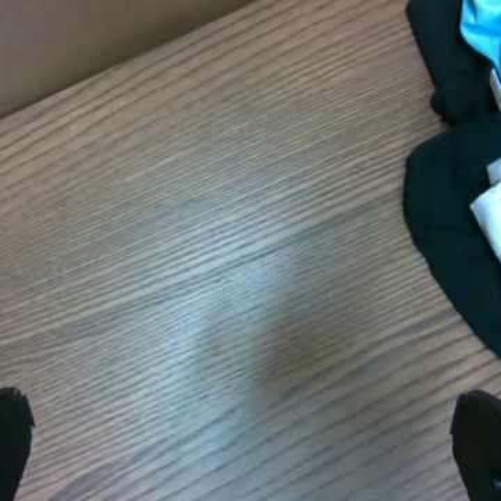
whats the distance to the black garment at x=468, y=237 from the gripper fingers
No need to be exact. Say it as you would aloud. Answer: Two hundred forty-two millimetres
